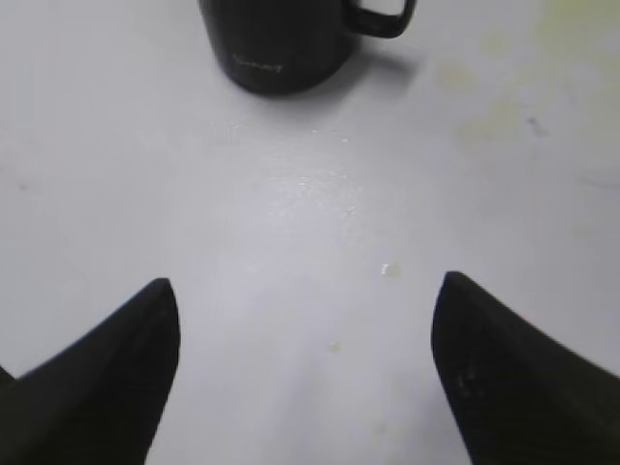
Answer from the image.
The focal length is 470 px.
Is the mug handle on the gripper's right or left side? right
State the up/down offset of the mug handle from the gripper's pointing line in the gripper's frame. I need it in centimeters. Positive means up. 6.3
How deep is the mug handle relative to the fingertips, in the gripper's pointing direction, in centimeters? 16.3
